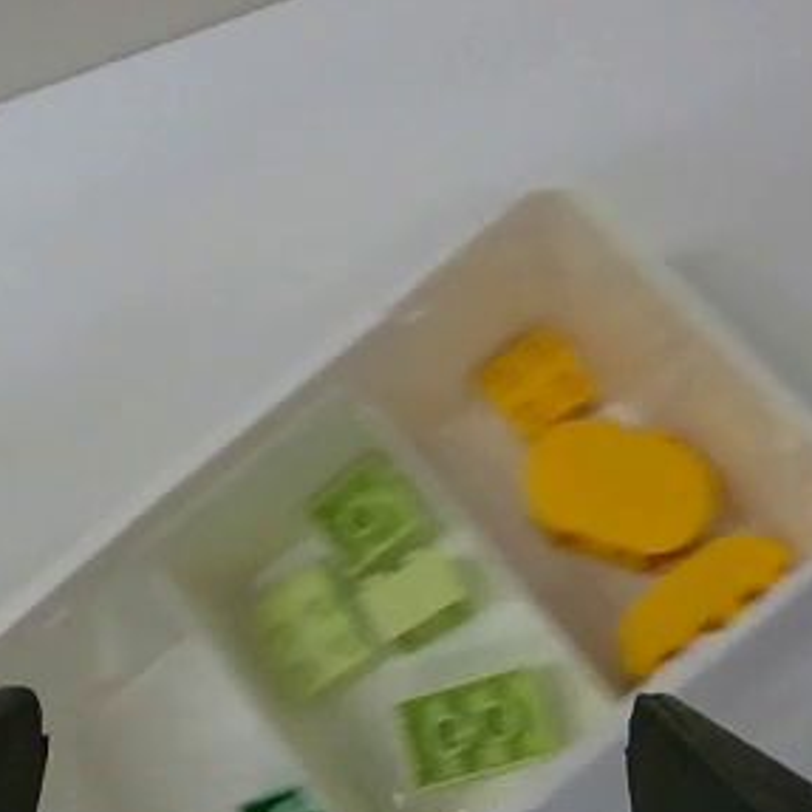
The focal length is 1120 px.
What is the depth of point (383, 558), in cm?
38.2
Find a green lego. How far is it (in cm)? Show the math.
Location: (482, 725)
Edge pixels: (405, 748), (549, 708)
Size in the image = √((549 - 405)² + (748 - 708)²) = 149 px
Actual size ≈ 4.9 cm
Depth = focal length · actual size / size in the image = 1120 · 4.9 / 149 = 36.8 cm
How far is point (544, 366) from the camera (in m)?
0.39
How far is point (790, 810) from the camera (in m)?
0.10
